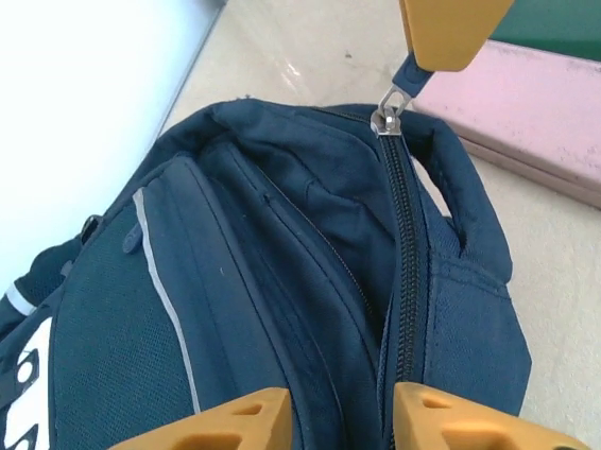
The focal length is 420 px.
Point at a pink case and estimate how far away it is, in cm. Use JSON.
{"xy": [588, 127], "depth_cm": 22.2}
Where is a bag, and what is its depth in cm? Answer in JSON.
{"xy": [277, 249], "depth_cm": 16.3}
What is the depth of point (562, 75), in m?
0.243
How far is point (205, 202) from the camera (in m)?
0.171
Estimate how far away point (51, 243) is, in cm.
45.4
